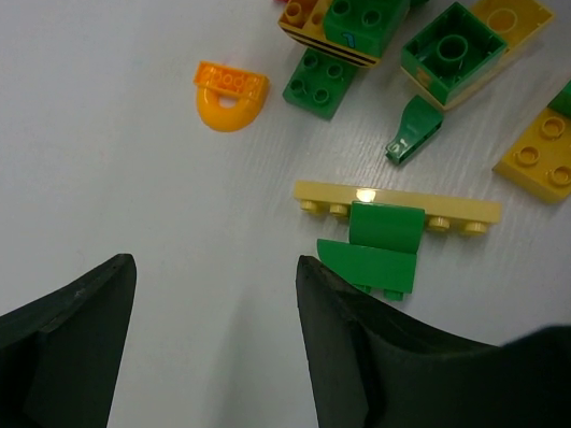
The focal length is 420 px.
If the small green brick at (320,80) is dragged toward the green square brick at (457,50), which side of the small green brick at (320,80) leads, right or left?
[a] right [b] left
a
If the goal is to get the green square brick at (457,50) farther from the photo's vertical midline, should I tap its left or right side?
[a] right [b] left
b
